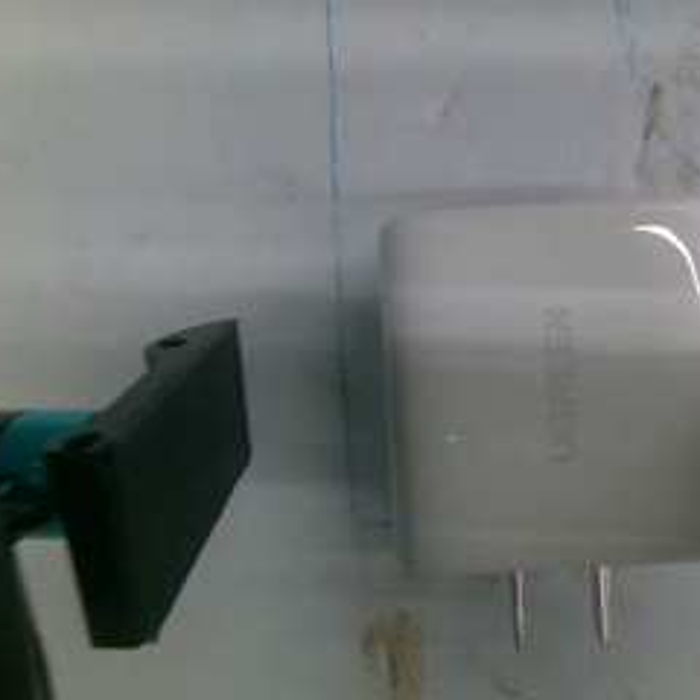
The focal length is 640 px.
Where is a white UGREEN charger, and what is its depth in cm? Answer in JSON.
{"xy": [549, 298], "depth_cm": 8.4}
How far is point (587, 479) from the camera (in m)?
0.08
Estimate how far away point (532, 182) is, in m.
0.11
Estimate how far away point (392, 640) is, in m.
0.11
